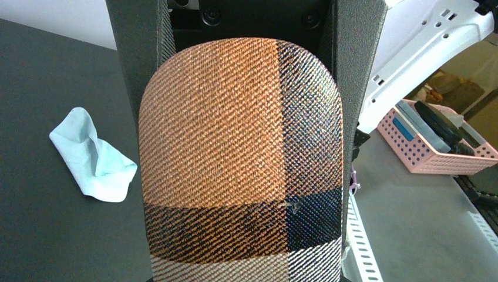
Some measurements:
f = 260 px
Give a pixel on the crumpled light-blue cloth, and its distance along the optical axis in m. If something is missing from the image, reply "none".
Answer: 94,155, 0.359 meters
